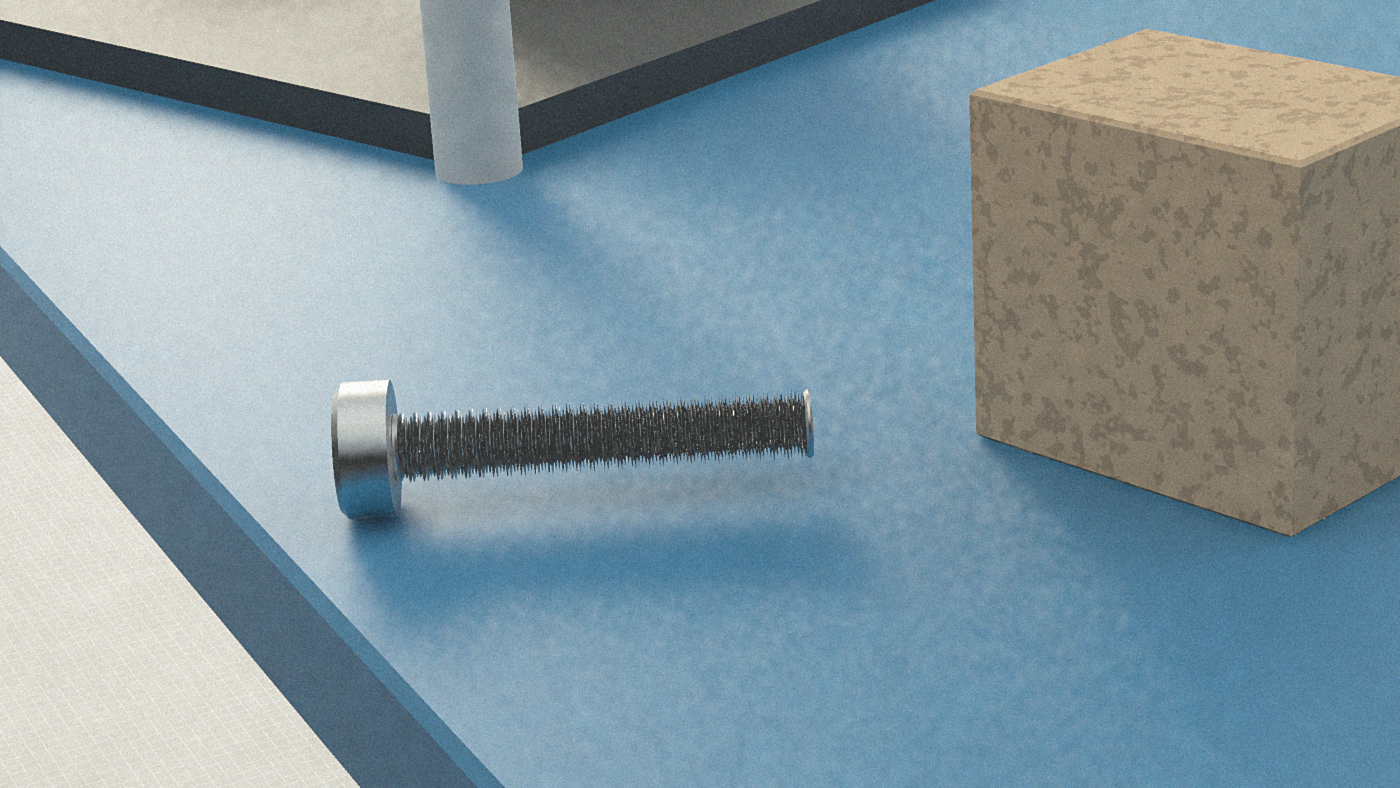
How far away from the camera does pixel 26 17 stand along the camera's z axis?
767 millimetres

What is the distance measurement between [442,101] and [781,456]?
178mm

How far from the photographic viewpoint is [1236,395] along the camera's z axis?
1.501 ft

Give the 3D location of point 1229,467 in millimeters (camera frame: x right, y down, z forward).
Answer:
(84, 12, 463)

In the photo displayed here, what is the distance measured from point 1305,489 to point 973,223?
0.07 m

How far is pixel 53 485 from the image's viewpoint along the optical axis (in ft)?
6.98

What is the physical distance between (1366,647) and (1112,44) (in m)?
0.13

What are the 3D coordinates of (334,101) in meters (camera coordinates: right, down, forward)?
(-0.086, -0.069, 0.685)

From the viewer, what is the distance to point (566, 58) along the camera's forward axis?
27.60 inches

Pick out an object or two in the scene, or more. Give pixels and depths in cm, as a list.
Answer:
- bolt (457,444): 47.9 cm

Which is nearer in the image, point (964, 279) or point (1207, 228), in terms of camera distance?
point (1207, 228)

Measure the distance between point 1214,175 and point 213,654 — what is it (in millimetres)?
1480

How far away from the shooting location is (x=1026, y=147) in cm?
47.4

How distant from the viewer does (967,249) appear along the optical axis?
0.59m

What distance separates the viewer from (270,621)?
48.6 cm

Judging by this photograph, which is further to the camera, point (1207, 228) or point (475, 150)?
point (475, 150)

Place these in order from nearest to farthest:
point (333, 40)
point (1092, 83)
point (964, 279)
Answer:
point (1092, 83) → point (964, 279) → point (333, 40)

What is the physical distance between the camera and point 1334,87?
469 mm
